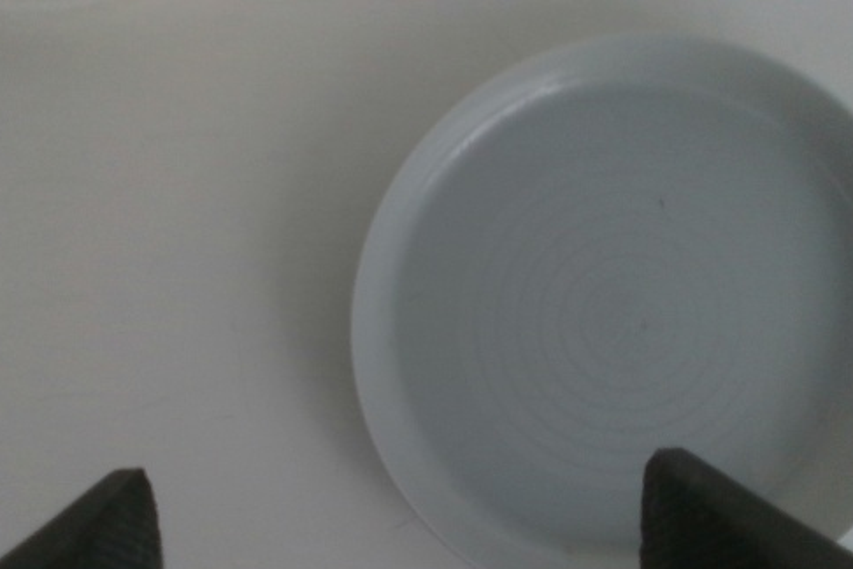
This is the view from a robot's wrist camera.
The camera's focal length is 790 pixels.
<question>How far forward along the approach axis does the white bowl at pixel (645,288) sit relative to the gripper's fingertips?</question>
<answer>149 millimeters</answer>
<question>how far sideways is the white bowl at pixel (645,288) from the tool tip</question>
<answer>84 millimeters to the right</answer>
